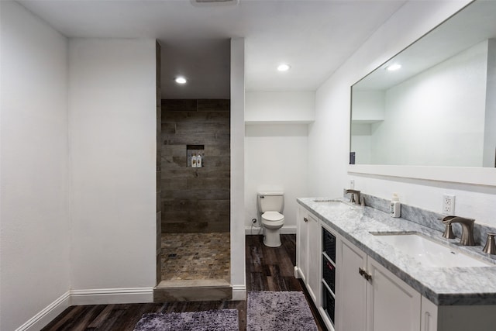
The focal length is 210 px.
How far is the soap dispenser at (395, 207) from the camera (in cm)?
158.2
